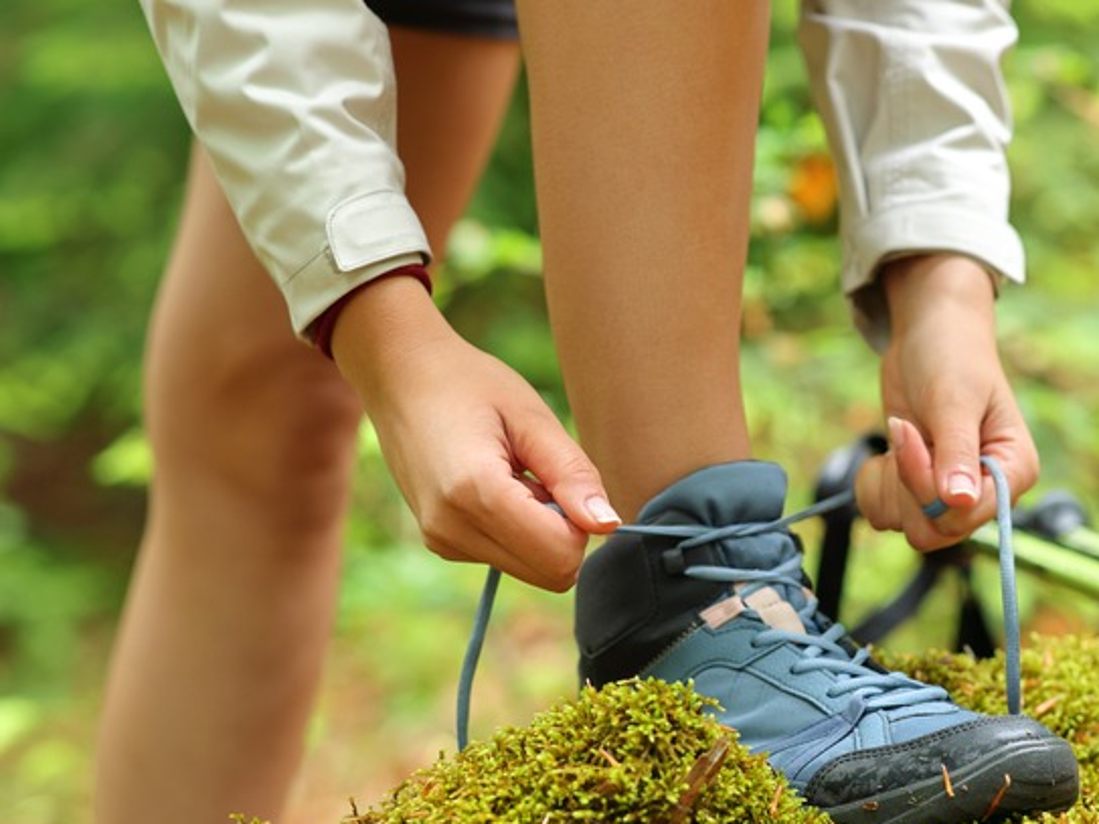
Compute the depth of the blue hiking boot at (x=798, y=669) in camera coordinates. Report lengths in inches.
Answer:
35.0 inches
